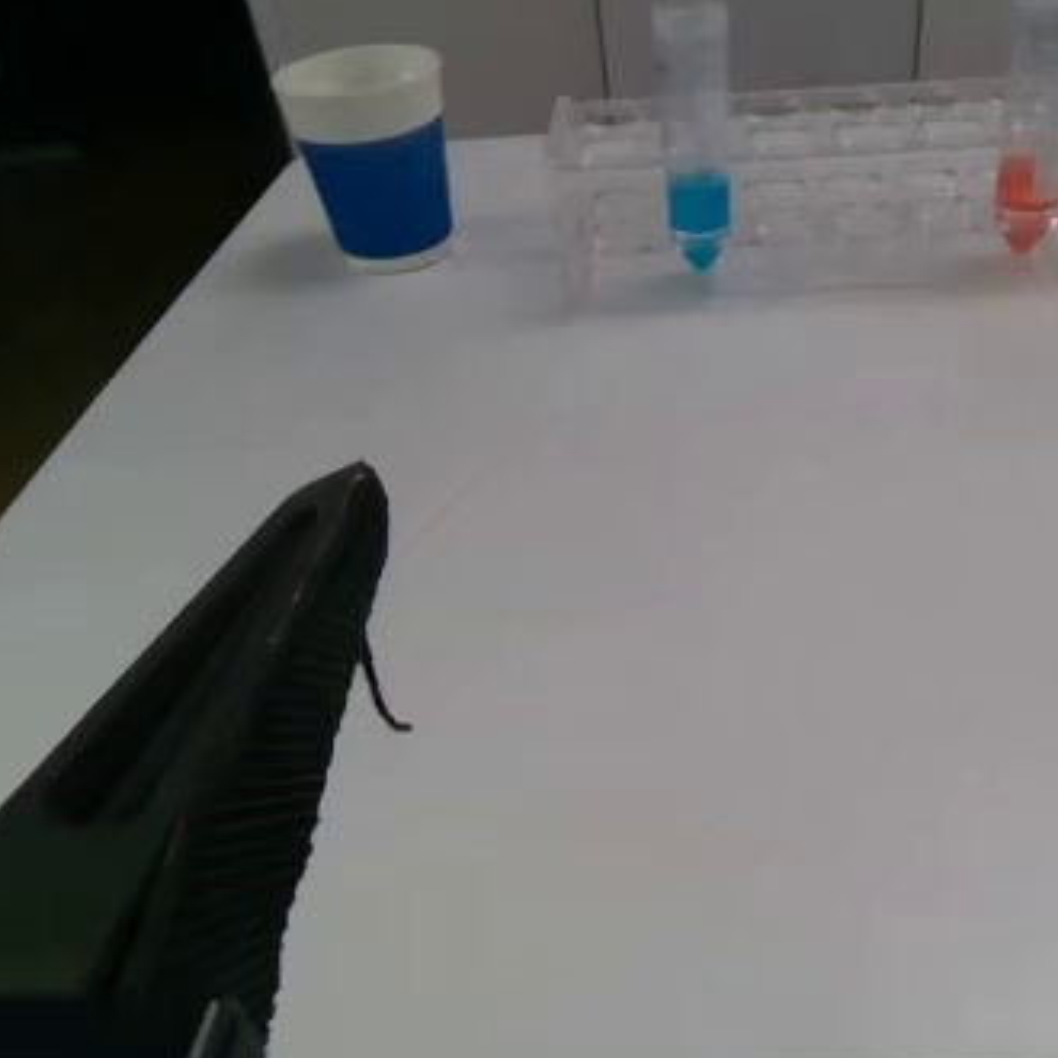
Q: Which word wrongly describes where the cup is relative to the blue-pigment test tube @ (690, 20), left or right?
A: right
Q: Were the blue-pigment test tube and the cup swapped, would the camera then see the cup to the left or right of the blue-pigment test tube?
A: right
